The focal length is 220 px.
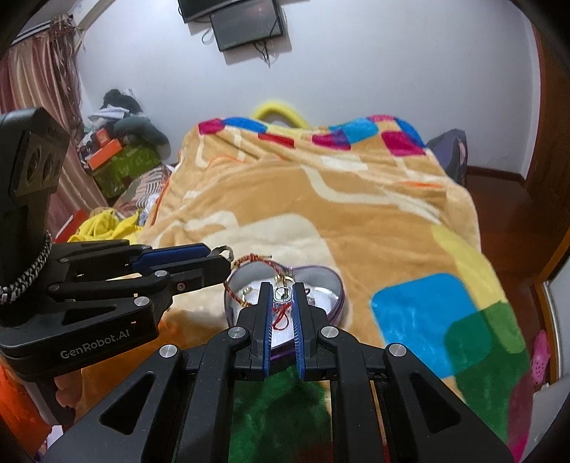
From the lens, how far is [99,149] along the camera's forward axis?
1.078 meters

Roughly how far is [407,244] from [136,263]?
24.9 centimetres

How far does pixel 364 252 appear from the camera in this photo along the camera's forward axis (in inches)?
8.53

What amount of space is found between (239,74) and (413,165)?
1181 mm

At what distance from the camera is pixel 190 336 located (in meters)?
0.183

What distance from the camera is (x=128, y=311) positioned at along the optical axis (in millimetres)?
67

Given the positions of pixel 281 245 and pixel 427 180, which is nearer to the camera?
pixel 281 245

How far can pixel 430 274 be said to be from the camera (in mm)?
177

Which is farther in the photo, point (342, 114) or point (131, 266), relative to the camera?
point (342, 114)

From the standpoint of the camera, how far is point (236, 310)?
0.555 feet

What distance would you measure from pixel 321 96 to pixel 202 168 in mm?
964

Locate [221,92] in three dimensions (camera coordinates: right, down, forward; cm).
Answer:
(-37.0, -93.0, 118.0)

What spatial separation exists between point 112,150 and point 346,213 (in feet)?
5.287

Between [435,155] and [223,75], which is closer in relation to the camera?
[435,155]

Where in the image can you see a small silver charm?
(282,294)

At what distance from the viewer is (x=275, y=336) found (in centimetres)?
14.8

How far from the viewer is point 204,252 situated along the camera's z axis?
6.09 inches

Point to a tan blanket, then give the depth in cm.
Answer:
[356,214], 26.1 cm

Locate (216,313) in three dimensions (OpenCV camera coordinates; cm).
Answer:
(-6.0, 7.6, 20.0)
